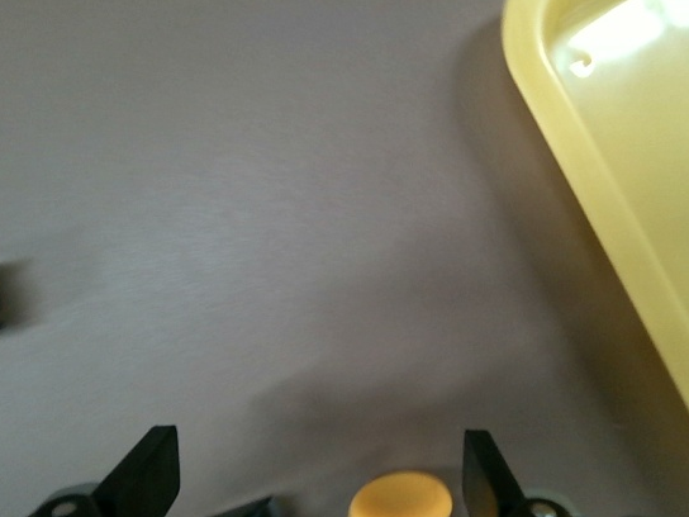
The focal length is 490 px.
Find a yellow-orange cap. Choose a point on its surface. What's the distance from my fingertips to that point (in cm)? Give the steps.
Where the fingertips would meet: pixel (326, 441), depth ≈ 16.4 cm
Yellow-orange cap: pixel (399, 508), depth ≈ 18.1 cm
Forward = object depth − fingertip depth = 18.1 − 16.4 = 1.7 cm
Right of the fingertips ≈ 2.6 cm
Down from the fingertips ≈ 3.2 cm
Straight-line distance = √(forward² + right² + down²) = √(1.7² + 2.6² + 3.2²) = 4.5 cm
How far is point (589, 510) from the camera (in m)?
0.197
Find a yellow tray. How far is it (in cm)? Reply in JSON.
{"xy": [632, 52], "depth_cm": 19.3}
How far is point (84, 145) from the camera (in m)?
0.208
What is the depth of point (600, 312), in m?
0.196
